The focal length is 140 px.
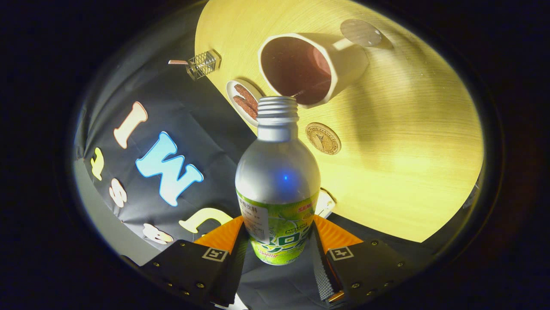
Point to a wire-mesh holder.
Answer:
[202,64]

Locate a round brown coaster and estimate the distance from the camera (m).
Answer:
[323, 138], 0.318 m

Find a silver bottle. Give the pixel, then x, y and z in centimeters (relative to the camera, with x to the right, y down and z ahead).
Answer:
(277, 172), at (-0.1, 0.8, 8.2)

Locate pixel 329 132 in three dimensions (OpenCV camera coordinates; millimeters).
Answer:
(111, -70, 290)

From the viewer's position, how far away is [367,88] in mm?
152

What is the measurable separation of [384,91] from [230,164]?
69.2 cm

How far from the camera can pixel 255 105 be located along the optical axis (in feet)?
1.33

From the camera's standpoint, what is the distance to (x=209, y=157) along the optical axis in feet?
2.12

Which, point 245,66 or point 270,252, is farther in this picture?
point 245,66

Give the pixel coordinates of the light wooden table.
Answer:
(408, 150)

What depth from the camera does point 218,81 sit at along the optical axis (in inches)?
18.20

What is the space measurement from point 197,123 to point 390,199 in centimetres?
86.8

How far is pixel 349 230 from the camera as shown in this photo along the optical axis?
2.454ft

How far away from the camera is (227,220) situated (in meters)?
0.69

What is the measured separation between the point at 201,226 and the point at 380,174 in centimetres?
88.0

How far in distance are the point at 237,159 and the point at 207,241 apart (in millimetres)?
635

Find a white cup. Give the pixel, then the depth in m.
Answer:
[344,64], 0.087 m

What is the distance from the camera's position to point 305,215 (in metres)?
0.10

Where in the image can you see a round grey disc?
(361, 32)

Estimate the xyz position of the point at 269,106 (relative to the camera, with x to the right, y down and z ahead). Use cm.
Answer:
(-0.6, -3.9, 8.3)

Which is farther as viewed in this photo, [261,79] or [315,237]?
[261,79]

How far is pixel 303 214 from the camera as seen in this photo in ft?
0.31

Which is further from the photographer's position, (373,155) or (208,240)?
(373,155)
